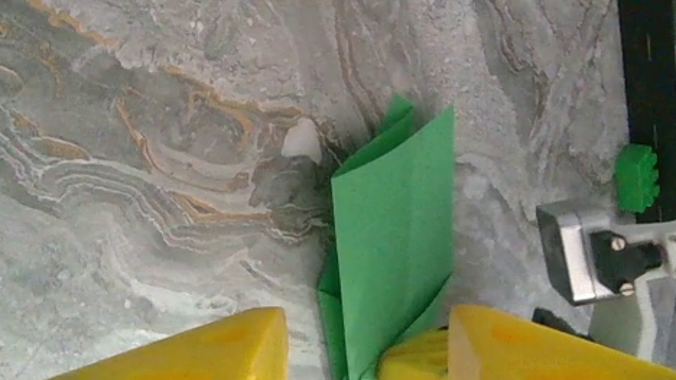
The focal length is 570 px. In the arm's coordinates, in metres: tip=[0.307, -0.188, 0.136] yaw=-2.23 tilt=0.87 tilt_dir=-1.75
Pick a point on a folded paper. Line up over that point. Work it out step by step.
Folded paper: at (390, 226)
Going straight down, the gripper lands at: (88, 215)
Offset right in the picture ≈ 0.127 m
Offset up in the picture ≈ -0.025 m
Picture right, in the arm's axes = (cos(yaw), sin(yaw)) = (cos(-2.23), sin(-2.23)) = (-0.612, -0.790)
Picture up, in the arm's axes = (-sin(yaw), cos(yaw)) = (0.790, -0.612)
Move = offset right · picture right + offset up · picture up = 0.127 · (-0.612, -0.790) + (-0.025) · (0.790, -0.612) = (-0.097, -0.085) m
New position = tip + move = (0.307, -0.188) + (-0.097, -0.085) = (0.210, -0.273) m
Length of the move = √((-0.097)² + (-0.085)²) = 0.129 m
Lined up to begin with (within 0.02 m)? 0.129 ≥ 0.02, so no
